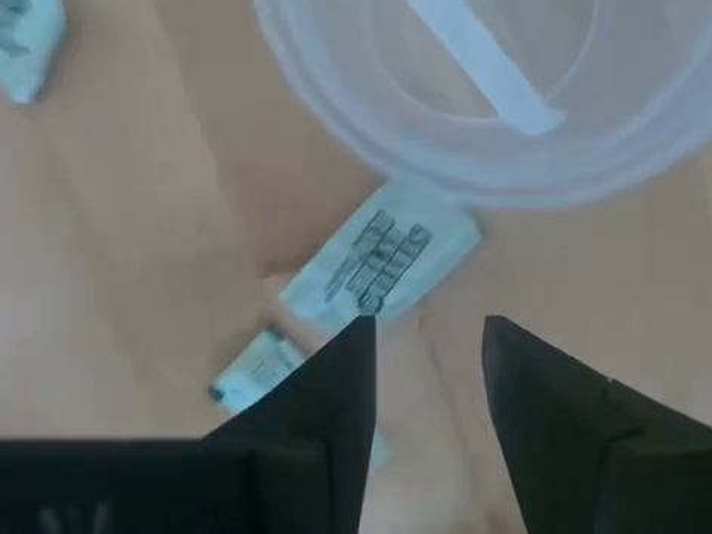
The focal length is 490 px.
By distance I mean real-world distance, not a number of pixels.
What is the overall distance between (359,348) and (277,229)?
74 mm

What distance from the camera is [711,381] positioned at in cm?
15.7

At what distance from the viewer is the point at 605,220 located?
148mm

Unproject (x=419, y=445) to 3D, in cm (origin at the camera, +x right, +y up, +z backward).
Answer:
(2.2, -6.1, -16.8)

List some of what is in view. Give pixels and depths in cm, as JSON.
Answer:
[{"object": "packet", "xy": [378, 265], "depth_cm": 15.1}, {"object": "pale strip", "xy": [473, 53], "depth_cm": 14.0}]

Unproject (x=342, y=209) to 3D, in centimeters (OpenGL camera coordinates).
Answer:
(-0.4, 1.8, -15.3)

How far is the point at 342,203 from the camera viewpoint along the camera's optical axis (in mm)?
152

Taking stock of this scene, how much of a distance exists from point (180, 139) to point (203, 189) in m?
0.016

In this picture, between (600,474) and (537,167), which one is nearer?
(600,474)

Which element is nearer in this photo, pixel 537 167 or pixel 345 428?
pixel 345 428

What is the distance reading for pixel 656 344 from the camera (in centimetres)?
15.6

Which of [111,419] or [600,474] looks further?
[111,419]

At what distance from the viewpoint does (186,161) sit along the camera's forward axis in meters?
0.152

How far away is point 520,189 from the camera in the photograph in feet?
0.481

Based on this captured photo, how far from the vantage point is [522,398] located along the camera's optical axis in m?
0.082

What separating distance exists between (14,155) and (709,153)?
21.2cm

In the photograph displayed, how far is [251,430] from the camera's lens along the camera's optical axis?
0.195 feet

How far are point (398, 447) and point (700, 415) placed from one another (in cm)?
10.2
